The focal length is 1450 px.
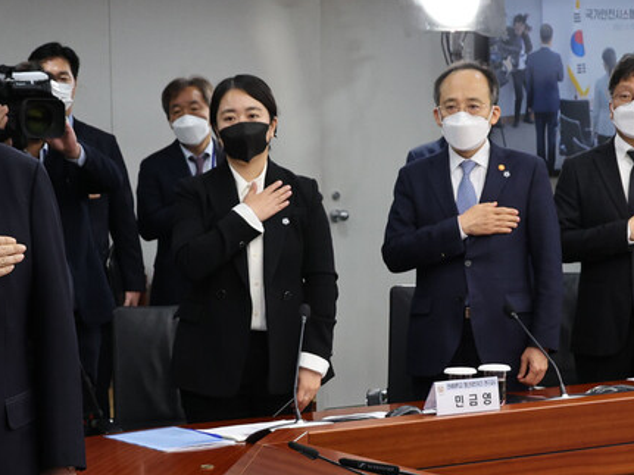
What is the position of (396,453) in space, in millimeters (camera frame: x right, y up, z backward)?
(169, -460, -3076)

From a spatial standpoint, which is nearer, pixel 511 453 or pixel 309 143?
pixel 511 453

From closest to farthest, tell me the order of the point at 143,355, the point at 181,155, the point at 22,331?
the point at 22,331
the point at 143,355
the point at 181,155

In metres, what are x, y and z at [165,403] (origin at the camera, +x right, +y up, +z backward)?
(-0.40, -0.44, -3.87)

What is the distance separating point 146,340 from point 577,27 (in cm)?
453

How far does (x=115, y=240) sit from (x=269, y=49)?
5.77ft

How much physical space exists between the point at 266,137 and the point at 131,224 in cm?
171

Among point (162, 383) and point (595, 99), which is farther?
point (595, 99)

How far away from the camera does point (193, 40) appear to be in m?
6.67

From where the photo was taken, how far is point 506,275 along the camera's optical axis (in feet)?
13.3

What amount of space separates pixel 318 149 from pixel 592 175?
278 cm

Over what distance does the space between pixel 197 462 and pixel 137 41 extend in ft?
12.6

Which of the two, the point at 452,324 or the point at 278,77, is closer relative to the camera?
the point at 452,324

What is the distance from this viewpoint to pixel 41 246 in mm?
2271

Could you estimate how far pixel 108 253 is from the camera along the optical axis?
548cm

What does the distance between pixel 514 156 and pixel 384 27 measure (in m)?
3.38

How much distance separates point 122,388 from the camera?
382 centimetres

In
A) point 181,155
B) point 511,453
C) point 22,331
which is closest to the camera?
point 22,331

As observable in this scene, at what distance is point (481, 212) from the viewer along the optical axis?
394cm

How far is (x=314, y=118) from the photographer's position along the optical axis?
23.0 feet

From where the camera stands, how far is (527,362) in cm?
400

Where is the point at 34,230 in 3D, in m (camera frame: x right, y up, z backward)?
(-0.44, 0.01, -2.28)

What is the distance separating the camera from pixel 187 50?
6.66 meters
